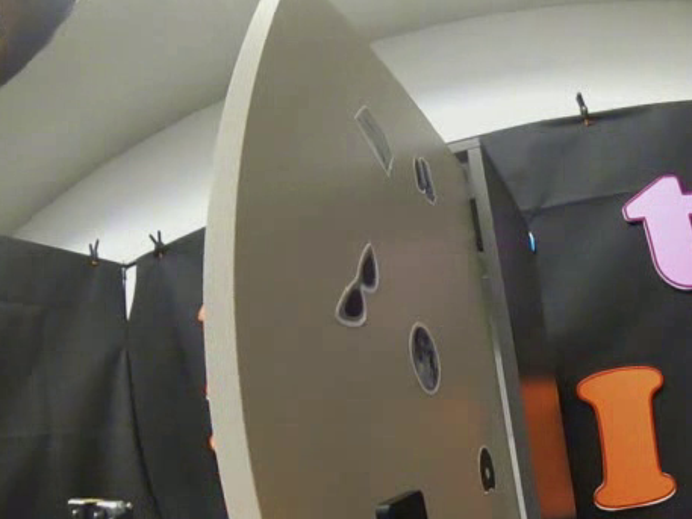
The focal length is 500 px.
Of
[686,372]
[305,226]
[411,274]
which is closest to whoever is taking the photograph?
[305,226]

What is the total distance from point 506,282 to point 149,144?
209.9 centimetres

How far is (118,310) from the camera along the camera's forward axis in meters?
1.26

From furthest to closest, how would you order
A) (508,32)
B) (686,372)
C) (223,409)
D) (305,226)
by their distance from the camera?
(508,32) → (686,372) → (305,226) → (223,409)

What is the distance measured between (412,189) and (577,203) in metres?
0.60

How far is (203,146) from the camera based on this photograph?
1864 mm

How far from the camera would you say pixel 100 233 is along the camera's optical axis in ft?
6.55

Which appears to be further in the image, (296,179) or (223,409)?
(296,179)

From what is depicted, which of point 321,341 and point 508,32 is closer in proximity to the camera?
point 321,341

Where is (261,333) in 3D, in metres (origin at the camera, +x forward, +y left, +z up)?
(0.146, 0.026, -0.024)

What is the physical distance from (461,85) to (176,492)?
1.47m

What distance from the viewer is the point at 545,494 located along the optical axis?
14.14 inches

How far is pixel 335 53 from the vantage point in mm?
257

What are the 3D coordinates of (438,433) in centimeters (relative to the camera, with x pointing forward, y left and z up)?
(24.8, -4.9, -10.8)

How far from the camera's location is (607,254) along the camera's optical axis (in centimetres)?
73.3

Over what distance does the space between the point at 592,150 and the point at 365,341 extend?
814mm

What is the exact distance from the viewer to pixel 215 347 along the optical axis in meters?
0.14

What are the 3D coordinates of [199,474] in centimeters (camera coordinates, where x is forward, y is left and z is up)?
(92.3, 34.5, -48.3)

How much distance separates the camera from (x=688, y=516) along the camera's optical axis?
0.51 m

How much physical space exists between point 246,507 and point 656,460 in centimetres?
72.5

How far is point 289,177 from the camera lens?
18.6 centimetres

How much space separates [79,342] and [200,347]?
0.39 meters

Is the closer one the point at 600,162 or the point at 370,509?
the point at 370,509
